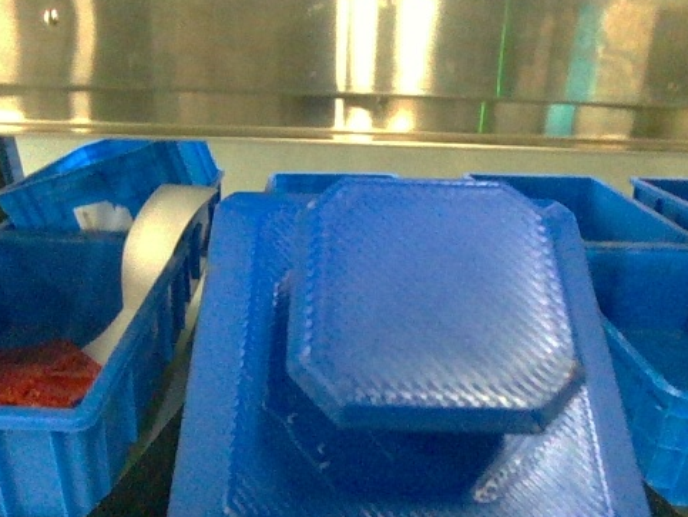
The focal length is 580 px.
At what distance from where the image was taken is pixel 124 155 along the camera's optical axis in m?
0.97

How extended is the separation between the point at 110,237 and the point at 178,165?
183 mm

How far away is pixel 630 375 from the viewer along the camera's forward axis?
0.72 m

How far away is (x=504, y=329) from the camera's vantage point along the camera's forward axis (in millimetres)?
60

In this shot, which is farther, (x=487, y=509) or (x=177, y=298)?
(x=177, y=298)

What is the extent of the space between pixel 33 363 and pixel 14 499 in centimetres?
28.9

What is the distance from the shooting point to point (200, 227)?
0.91 m

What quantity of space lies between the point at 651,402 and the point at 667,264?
0.43m

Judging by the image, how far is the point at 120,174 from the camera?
98.1cm

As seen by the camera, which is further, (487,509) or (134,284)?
(134,284)

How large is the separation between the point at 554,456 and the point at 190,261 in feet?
3.15

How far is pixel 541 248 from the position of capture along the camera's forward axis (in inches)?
2.58

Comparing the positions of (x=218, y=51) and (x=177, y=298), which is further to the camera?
(x=177, y=298)

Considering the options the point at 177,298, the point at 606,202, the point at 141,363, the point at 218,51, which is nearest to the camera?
the point at 218,51

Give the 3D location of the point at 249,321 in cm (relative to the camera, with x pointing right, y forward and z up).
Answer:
(-1.0, 6.4, -0.7)

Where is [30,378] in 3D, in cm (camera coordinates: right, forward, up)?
(-43.7, 78.9, -16.7)

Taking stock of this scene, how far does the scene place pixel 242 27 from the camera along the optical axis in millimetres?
331

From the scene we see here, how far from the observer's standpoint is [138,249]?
0.94 meters

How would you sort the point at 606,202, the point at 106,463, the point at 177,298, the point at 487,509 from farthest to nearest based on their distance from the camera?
1. the point at 606,202
2. the point at 177,298
3. the point at 106,463
4. the point at 487,509

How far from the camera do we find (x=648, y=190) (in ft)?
4.41

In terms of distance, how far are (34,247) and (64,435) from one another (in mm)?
494

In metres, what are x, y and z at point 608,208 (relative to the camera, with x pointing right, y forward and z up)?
(0.595, 1.312, 0.113)

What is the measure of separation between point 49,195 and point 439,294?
1.06 metres
